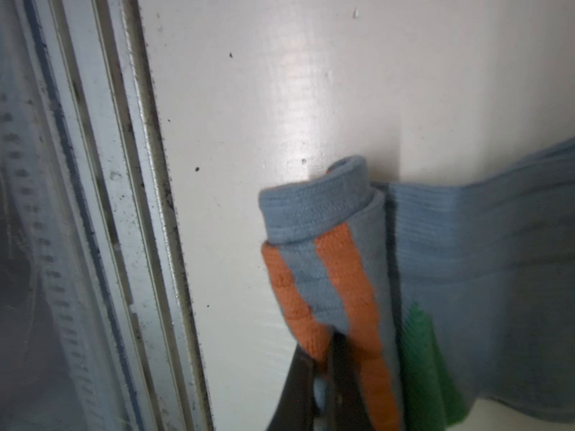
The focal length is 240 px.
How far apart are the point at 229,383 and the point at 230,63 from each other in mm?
167

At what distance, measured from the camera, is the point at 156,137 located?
0.133m

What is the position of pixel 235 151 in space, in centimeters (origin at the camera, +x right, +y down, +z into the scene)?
(-2.3, -2.8, 11.6)

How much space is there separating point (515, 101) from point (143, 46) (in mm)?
158

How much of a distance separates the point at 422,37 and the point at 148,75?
0.406 ft

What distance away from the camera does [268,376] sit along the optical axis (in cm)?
14.3

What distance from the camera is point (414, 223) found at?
0.087 meters

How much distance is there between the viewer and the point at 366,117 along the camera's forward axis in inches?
3.50

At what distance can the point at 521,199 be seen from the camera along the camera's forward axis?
73mm

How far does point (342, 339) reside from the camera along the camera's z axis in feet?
0.274

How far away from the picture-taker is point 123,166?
5.70 inches

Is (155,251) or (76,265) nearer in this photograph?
(155,251)

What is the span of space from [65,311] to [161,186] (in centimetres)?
13.8

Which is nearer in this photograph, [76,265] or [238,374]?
[238,374]

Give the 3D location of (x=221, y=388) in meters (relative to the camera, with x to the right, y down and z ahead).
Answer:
(-0.040, 0.102, 0.162)

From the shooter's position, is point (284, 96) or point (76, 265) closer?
point (284, 96)

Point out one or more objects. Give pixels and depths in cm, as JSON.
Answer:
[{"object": "rail", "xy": [144, 186], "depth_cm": 14.3}]

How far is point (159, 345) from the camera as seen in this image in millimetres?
173
